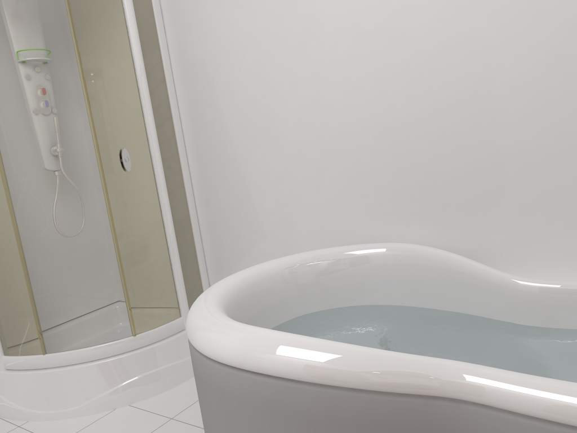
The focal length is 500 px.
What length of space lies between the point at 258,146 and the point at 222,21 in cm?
60

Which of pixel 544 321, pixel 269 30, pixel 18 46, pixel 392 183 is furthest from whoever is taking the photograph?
pixel 18 46

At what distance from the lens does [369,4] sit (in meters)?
1.90

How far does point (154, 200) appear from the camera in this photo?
7.93 ft

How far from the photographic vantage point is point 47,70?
2.72 meters

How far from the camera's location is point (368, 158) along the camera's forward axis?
203 cm

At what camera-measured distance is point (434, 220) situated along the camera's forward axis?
6.31ft

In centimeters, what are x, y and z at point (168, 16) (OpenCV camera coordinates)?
(-60, -100, 250)

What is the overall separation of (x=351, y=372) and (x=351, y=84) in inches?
50.1

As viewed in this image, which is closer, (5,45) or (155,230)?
(155,230)

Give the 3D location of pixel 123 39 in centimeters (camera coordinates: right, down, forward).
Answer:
(-76, -82, 230)

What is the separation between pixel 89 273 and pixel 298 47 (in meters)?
1.93

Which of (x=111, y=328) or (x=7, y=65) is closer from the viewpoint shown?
(x=7, y=65)

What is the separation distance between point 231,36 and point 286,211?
33.3 inches

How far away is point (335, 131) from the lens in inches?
82.4

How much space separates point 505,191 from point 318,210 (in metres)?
0.79

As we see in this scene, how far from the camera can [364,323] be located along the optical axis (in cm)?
175

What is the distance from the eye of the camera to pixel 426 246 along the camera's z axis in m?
1.96

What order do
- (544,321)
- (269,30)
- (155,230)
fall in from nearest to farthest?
(544,321) < (269,30) < (155,230)

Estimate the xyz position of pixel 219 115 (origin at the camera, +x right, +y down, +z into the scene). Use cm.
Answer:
(-34, -49, 244)

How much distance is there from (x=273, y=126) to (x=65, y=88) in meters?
1.51

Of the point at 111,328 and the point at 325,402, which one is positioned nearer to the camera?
the point at 325,402

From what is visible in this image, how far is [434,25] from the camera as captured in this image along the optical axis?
1.78 m
